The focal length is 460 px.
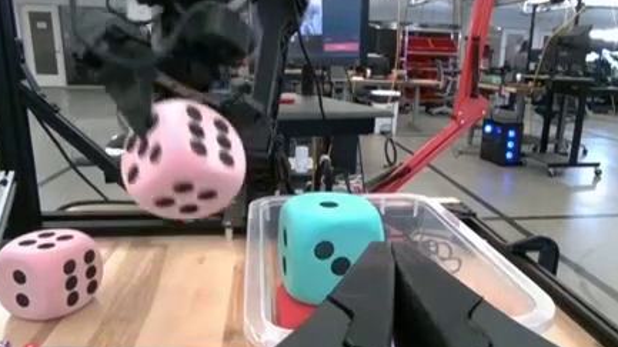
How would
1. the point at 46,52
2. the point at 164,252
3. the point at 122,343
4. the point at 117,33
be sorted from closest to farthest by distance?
the point at 117,33 → the point at 122,343 → the point at 164,252 → the point at 46,52

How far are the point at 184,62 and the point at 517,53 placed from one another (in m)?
5.636

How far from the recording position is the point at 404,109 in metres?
5.945

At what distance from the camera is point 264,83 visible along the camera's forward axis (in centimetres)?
74.4

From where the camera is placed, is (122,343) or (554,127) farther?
(554,127)

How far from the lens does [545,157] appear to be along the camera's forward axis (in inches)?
180.05

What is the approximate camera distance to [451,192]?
377.3 cm

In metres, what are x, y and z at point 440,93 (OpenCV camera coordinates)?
(1.681, -1.019, 5.832)

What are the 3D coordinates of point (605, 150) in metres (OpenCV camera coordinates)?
(3.450, -0.268, 5.123)

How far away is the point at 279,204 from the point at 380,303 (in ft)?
1.297

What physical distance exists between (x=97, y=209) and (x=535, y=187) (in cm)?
390.9

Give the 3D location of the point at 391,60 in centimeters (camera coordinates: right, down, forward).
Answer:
(102.1, -137.8, 564.7)

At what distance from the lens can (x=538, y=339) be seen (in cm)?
5.9

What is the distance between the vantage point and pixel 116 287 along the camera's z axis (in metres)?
0.597

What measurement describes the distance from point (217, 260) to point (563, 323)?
1.500 feet

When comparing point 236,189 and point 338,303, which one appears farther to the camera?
point 236,189

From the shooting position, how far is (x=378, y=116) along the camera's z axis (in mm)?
1284

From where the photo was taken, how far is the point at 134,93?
16.51 inches

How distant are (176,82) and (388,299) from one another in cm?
43.2

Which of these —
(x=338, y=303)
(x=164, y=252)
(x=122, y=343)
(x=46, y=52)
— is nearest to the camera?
(x=338, y=303)

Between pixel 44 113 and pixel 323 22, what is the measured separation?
2.133 ft

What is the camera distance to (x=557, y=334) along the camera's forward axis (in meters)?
0.491

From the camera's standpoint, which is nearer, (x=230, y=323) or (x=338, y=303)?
(x=338, y=303)
